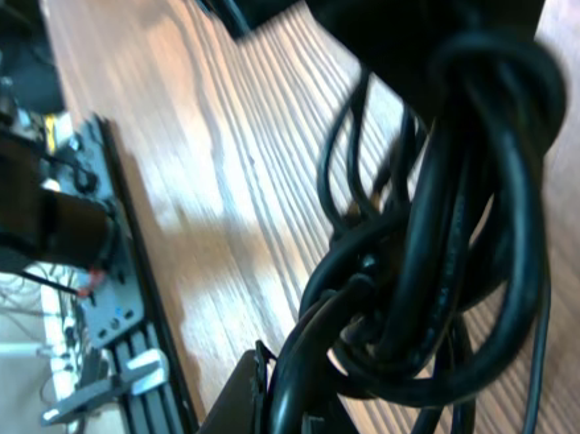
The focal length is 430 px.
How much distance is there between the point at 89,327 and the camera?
0.36 metres

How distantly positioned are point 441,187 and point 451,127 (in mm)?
14

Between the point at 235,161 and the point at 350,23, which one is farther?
the point at 235,161

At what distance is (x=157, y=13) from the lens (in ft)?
1.54

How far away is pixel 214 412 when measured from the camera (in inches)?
2.57

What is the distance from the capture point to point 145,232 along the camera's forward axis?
0.40 metres

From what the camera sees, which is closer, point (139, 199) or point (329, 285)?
point (329, 285)

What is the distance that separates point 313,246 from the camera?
1.021 feet

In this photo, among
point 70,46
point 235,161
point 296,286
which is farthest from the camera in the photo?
point 70,46

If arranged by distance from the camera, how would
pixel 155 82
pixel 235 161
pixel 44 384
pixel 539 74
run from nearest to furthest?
pixel 539 74
pixel 235 161
pixel 155 82
pixel 44 384

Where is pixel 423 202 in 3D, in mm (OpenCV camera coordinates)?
(29, -3, 93)

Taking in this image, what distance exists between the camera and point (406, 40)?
0.308 feet

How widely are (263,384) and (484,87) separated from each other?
0.07 metres

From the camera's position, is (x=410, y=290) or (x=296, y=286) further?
(x=296, y=286)

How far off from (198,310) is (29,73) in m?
1.97

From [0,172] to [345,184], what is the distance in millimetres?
240

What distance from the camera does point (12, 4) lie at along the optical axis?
6.061ft

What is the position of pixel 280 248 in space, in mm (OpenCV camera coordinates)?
(-7, 24, 325)

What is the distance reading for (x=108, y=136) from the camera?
0.45 m

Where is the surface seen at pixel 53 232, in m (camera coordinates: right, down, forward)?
(-0.183, 0.012, 0.326)

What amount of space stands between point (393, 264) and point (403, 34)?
0.169 ft

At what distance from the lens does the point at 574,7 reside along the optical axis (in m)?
0.26

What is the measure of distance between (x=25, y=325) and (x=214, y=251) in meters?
1.95
